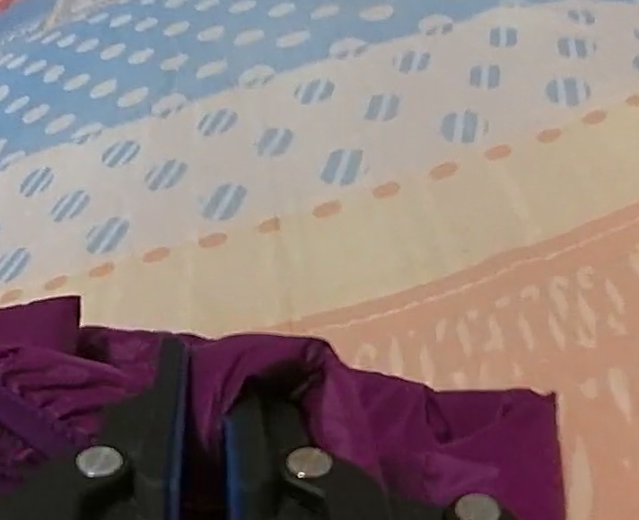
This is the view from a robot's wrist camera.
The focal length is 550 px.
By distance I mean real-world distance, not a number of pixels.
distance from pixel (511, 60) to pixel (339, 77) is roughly 12.0 centimetres
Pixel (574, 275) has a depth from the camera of 21.3 centimetres.
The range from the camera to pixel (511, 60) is 33.6 centimetres.
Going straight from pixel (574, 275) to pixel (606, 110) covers 12.6 centimetres.
